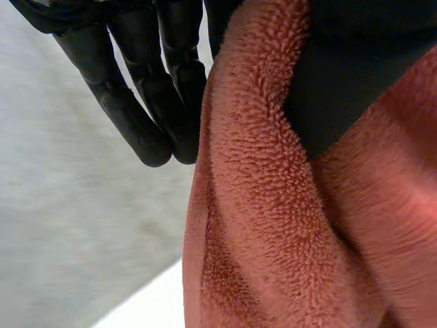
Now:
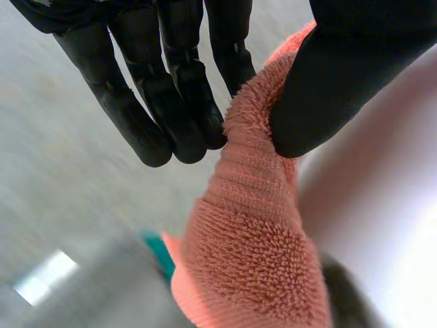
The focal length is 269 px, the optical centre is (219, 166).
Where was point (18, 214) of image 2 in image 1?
out of view
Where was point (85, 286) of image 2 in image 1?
out of view
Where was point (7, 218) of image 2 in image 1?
out of view
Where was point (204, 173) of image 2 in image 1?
[79, 280]
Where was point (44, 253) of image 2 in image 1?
out of view
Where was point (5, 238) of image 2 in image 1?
out of view
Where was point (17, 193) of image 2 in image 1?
out of view
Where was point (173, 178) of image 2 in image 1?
[39, 285]
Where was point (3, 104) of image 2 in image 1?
out of view
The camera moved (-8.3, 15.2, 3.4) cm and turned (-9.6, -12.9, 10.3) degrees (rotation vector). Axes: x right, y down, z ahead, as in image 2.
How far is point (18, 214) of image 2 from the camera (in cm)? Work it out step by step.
Same point in image 1: out of view, so can't triangulate
Depth ≈ 47.7 cm
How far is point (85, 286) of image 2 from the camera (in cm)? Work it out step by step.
Same point in image 1: out of view, so can't triangulate
Depth ≈ 22.0 cm
